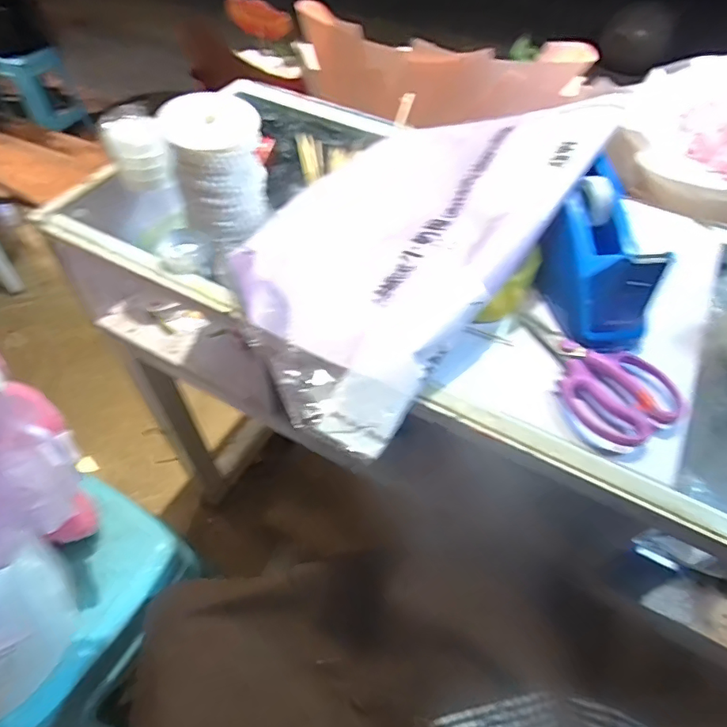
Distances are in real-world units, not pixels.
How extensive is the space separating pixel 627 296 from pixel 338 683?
0.466 meters

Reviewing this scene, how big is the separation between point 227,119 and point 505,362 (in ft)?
1.188

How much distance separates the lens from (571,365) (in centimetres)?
47.4

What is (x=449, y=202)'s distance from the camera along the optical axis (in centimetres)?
53.9

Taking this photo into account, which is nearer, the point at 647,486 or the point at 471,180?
the point at 647,486

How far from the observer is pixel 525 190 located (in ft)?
1.617

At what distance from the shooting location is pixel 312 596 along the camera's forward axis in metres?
0.544

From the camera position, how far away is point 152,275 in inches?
21.39

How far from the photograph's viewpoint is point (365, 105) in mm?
879

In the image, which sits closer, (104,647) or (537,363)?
(537,363)

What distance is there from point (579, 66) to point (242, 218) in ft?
2.411

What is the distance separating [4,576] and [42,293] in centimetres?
122.3

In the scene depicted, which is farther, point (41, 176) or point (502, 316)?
point (41, 176)

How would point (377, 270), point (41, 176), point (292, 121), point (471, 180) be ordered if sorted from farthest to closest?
point (41, 176)
point (292, 121)
point (471, 180)
point (377, 270)

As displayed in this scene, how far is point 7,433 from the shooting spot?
45.9 cm

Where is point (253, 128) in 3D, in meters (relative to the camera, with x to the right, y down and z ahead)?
(-0.109, -0.233, 0.514)

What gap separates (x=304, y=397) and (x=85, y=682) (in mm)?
485

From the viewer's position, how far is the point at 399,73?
2.725ft

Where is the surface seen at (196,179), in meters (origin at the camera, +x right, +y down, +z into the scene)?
(-0.165, -0.183, 0.514)

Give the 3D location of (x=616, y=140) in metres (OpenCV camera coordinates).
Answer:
(0.395, -0.348, 0.811)

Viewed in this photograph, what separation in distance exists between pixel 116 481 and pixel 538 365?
1121 mm

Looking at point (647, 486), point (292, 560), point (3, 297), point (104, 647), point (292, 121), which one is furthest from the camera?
point (3, 297)

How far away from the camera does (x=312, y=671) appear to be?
1.713 feet
